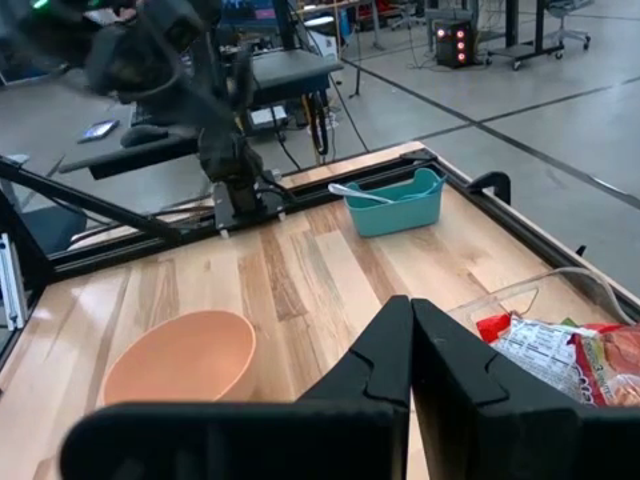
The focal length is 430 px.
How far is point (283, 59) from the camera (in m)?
1.40
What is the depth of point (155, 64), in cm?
40.1
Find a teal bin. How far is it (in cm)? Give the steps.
Location: (380, 219)
Edge pixels: (355, 224), (442, 190)
Apparent size = √((442 − 355)² + (224 − 190)²) = 93 px
True size ≈ 14.5 cm
Depth = focal length × true size ÷ apparent size = 430 × 14.5 ÷ 93 = 67.0 cm
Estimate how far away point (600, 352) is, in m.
0.28
